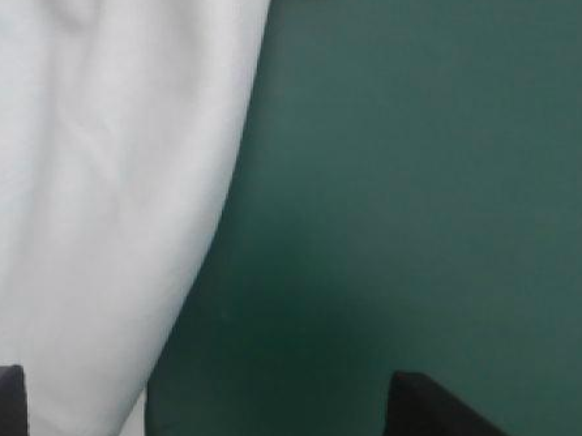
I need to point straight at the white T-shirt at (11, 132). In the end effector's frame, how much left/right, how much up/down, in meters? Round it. 0.06 meters to the left / 0.03 meters up
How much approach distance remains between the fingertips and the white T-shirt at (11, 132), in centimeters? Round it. Approx. 10 centimeters
